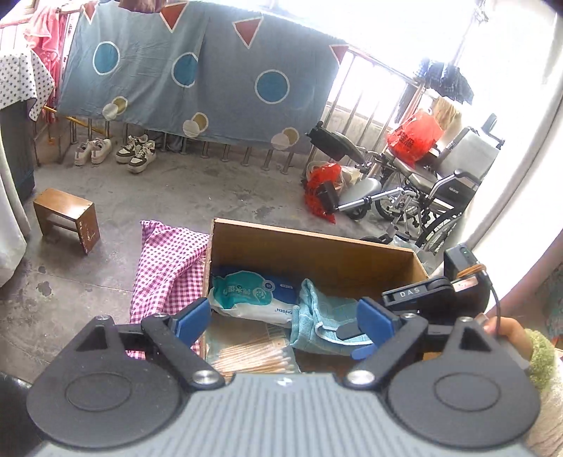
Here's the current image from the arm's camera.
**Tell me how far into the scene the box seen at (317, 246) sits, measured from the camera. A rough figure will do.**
0.41m

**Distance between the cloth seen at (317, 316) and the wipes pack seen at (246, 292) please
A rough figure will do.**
0.11m

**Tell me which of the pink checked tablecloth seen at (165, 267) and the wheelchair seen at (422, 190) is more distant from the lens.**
the wheelchair

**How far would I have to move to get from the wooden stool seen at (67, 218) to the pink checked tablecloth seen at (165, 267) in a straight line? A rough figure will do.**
0.75m

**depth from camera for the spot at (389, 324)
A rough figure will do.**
0.10m

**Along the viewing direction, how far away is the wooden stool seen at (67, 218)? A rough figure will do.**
0.75m

